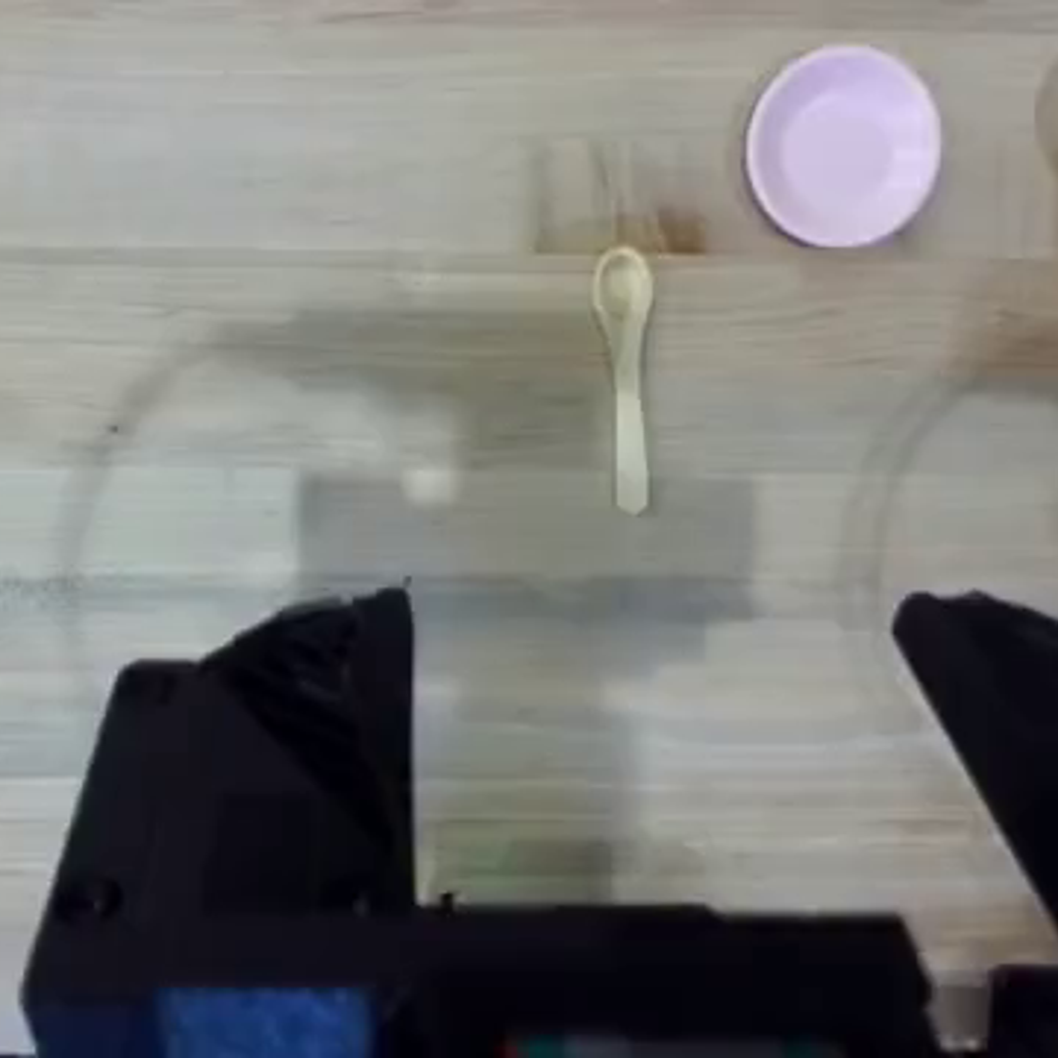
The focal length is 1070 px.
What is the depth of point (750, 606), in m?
0.47
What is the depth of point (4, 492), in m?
0.46
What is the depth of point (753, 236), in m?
0.45
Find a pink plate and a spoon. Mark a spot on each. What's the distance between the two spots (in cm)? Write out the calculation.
Pink plate: at (844, 119), depth ≈ 43.9 cm
Spoon: at (621, 274), depth ≈ 44.9 cm
Difference in the image plane ≈ 10.9 cm
Depth difference = 44.9 − 43.9 = 1.0 cm
Straight-line distance = √(difference in the image plane² + depth difference²) = √(10.9² + 1.0²) = 10.9 cm
